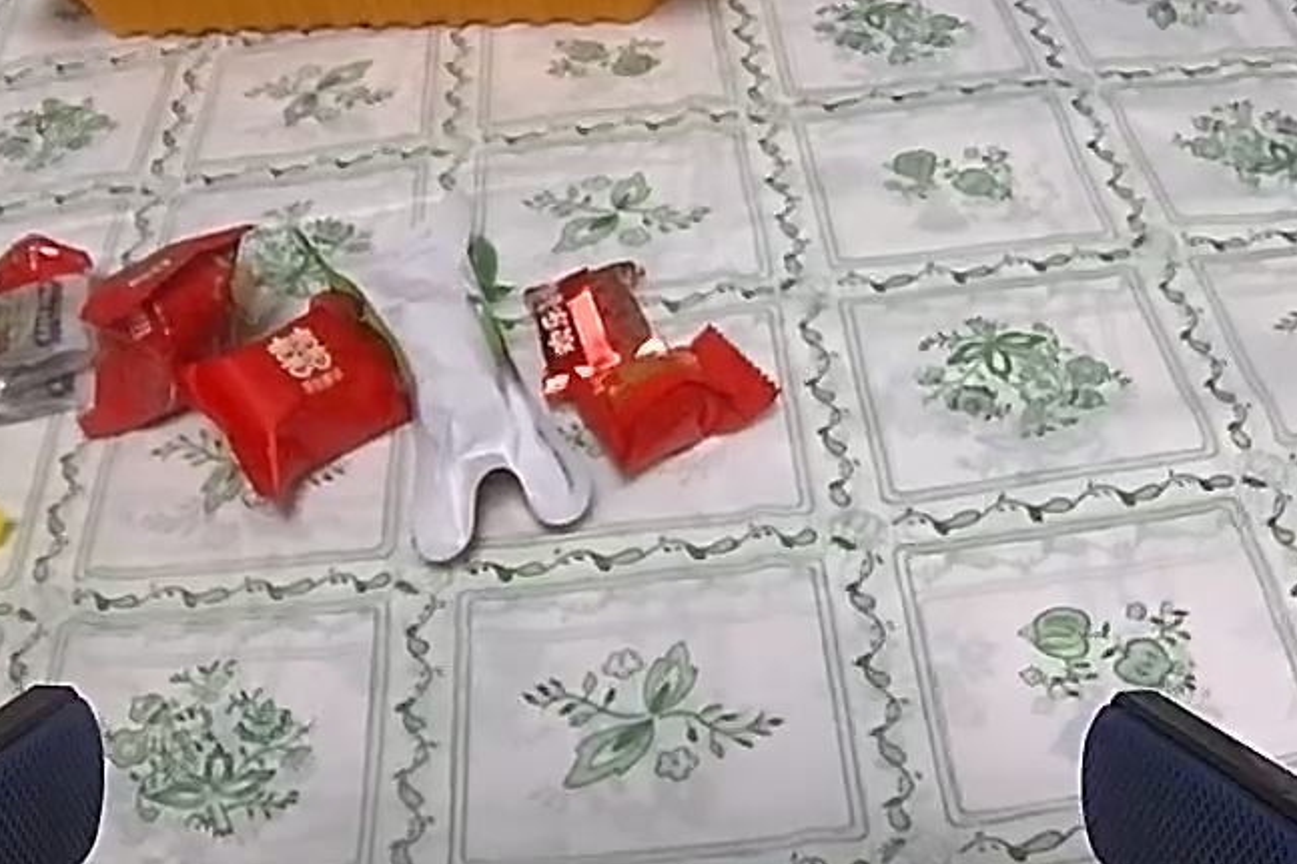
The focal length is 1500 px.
### With sorted(objs, key=lambda o: o.x), would the red candy located at (313,389) appear after or before a detection at the image's centre column?
A) after B) before
B

### Which vertical rule-of-thirds line is the red candy located at (313,389) farther from: left or right?
A) right B) left
A

